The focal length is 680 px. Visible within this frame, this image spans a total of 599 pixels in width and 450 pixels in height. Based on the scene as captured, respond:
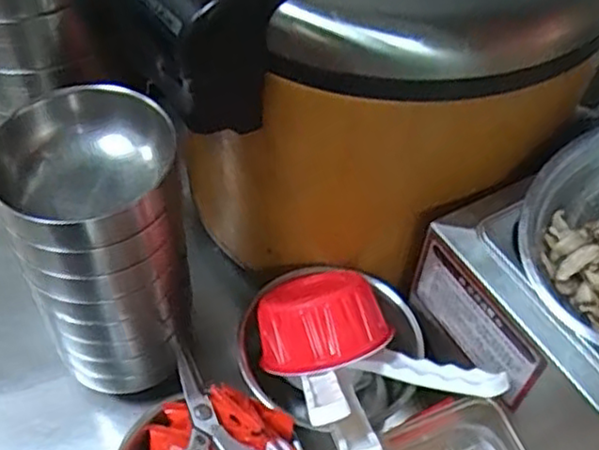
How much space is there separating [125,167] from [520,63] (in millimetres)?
293

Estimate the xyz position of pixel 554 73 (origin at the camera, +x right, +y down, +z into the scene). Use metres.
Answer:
(0.180, -0.107, 0.507)

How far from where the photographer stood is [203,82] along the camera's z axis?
0.48 m

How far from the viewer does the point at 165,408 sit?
56.4cm

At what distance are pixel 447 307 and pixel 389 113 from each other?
0.560ft

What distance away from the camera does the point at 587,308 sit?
1.634 ft

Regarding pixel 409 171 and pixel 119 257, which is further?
pixel 409 171

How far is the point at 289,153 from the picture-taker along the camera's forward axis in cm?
54.1

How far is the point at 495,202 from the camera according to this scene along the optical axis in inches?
21.70

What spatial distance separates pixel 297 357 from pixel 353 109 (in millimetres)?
200

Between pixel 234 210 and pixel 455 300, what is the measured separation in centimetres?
24.5

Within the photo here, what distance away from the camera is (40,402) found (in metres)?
0.65

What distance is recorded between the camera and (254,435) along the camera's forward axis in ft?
1.76

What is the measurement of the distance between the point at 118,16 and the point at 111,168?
0.12 m

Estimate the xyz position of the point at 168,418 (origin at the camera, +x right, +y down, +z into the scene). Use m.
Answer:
(-0.110, 0.163, 0.561)

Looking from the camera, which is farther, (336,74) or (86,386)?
(86,386)

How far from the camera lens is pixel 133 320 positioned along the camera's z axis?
0.55 metres

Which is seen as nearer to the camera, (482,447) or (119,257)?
(119,257)

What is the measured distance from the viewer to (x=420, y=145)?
531 millimetres

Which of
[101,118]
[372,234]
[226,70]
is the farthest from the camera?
[372,234]

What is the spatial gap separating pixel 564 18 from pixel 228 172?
29.8cm

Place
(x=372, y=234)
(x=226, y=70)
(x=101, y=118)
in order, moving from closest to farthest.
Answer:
1. (x=226, y=70)
2. (x=101, y=118)
3. (x=372, y=234)

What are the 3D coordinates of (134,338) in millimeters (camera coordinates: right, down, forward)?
(-140, 96, 565)
